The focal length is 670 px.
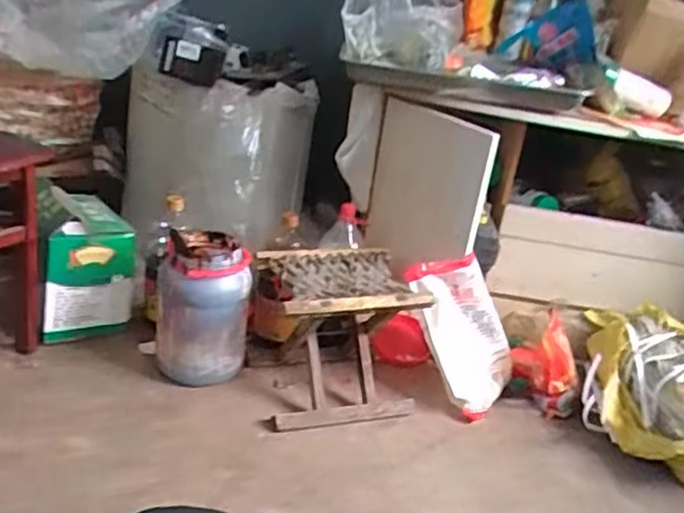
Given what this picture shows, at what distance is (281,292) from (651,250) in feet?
2.601

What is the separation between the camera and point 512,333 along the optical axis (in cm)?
151.5

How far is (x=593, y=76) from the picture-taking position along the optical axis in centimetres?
132.7

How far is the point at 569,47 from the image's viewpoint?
1341 mm

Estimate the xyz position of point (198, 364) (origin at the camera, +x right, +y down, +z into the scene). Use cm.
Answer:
(-26.2, 19.7, 122.9)

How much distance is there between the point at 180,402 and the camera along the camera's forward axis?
122.1cm

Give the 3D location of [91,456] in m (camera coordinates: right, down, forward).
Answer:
(-0.395, 0.315, 1.063)

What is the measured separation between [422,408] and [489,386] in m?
0.153

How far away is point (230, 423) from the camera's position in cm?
118.0

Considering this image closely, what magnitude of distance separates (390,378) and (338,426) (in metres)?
0.190

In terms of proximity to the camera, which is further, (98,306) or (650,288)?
(650,288)

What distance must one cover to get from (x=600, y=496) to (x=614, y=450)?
0.422 feet

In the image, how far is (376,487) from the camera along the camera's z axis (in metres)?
1.099

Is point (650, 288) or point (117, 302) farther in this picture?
point (650, 288)

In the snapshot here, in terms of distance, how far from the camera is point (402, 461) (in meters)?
1.166

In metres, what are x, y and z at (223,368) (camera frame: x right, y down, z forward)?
(-0.220, 0.207, 1.249)

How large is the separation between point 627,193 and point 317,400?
2.573ft

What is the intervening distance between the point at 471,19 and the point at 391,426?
34.96 inches

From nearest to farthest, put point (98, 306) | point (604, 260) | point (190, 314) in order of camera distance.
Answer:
point (190, 314) < point (98, 306) < point (604, 260)

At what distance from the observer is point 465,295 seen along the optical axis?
1285mm

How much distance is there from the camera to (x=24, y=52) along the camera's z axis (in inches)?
50.17

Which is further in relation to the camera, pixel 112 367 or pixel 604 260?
pixel 604 260

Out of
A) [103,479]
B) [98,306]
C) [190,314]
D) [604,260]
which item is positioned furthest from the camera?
[604,260]
